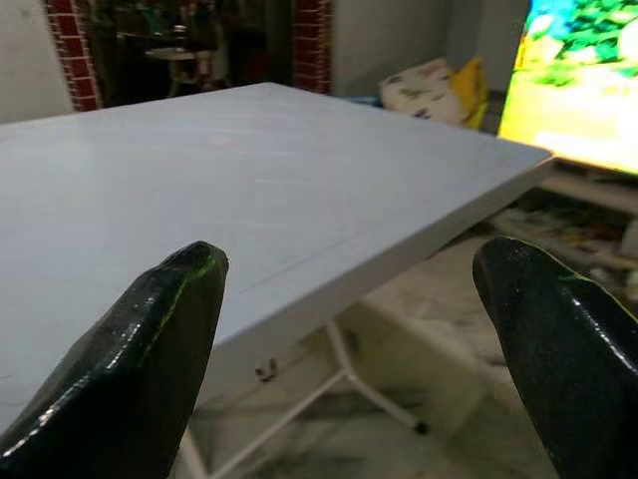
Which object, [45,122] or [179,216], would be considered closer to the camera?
[179,216]

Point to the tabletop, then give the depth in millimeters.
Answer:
[249,190], 469 millimeters

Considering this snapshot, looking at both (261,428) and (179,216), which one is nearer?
(179,216)

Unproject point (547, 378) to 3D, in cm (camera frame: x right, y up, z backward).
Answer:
(4.1, -2.6, -7.3)

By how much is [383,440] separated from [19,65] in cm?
127.6

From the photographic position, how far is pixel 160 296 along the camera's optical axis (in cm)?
7.0

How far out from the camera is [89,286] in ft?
0.984

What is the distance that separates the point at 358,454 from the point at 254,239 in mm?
733

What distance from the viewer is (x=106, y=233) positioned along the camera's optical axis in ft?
1.243

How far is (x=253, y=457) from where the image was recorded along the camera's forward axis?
0.900 metres

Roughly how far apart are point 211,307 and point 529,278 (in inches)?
2.66

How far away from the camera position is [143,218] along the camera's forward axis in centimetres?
40.9

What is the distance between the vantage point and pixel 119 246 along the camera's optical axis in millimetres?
354

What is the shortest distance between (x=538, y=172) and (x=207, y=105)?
67.6 cm

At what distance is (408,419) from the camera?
0.950 m

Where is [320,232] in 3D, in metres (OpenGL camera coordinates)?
(0.002, 0.001, -0.377)

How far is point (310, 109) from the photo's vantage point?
0.875 m

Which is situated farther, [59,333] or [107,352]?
[59,333]
